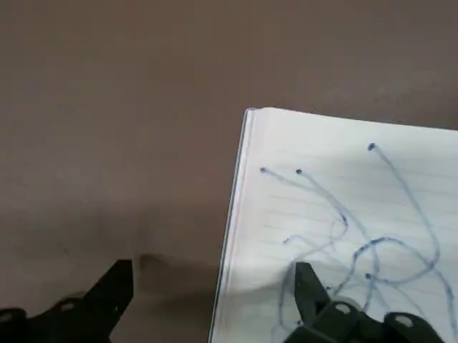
What's the distance to the notebook from the camera position, in cm?
14.3 cm
Is the notebook left or right of the gripper, and by how much, in cm?
7.2 cm right
Relative to the claw's center line in the wrist camera, how far up or down is the notebook, in cm?
4.0 cm up
